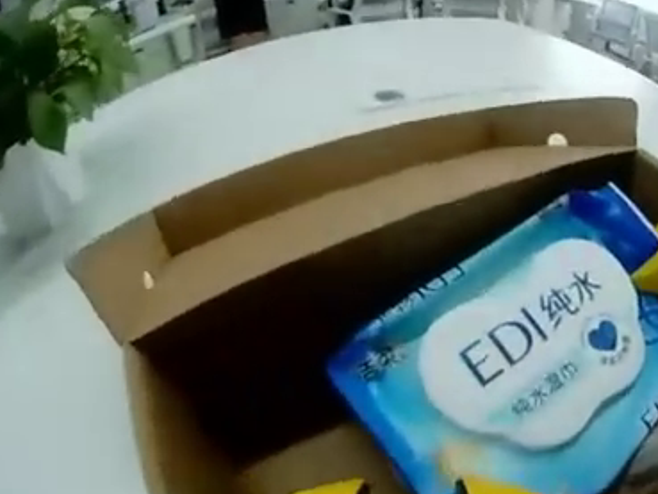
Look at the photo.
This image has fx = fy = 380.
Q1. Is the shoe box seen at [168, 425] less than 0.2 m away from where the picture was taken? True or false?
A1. True.

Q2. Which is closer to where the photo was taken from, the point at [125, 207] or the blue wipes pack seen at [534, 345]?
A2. Looks like the blue wipes pack seen at [534, 345].

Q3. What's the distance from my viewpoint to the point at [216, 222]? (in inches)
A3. Maybe 10.6 in.

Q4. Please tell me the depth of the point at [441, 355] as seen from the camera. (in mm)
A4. Depth: 141 mm.

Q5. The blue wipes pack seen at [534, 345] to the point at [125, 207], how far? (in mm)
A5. roughly 404 mm

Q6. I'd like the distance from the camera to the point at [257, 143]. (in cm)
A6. Its depth is about 41.0 cm.

